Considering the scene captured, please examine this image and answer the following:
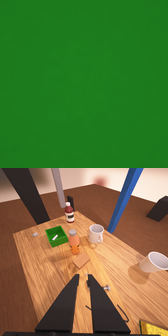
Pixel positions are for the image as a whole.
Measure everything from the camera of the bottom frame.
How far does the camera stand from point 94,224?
1.388ft

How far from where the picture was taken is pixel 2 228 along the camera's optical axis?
1.80 metres

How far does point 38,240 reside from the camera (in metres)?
0.46

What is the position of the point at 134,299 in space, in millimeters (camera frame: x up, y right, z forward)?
(-198, 207, 275)

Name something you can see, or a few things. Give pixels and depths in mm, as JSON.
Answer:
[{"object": "bolt", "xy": [106, 288], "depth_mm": 283}, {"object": "box", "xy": [81, 260], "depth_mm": 335}, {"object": "bottle", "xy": [74, 242], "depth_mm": 304}, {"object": "mug", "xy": [96, 236], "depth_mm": 395}, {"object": "battery", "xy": [54, 237], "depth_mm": 449}, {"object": "cup", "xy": [156, 260], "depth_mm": 325}]

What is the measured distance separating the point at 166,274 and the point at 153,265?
148 mm

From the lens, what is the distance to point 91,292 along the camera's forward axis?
75mm

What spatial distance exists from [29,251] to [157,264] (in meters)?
0.69

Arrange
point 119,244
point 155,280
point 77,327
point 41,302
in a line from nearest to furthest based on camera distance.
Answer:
point 77,327, point 41,302, point 155,280, point 119,244

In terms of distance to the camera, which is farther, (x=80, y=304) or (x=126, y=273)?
(x=126, y=273)

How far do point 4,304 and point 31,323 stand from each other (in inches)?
18.98

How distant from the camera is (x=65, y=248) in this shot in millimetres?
421

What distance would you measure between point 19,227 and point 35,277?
2.29 meters

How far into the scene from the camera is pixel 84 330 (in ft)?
0.74

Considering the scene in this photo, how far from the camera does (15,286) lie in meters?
1.03

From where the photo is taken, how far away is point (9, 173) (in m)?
0.72

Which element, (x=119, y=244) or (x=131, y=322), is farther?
(x=119, y=244)

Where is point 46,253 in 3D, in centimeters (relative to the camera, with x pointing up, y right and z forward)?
(-1.0, -22.0, 39.6)
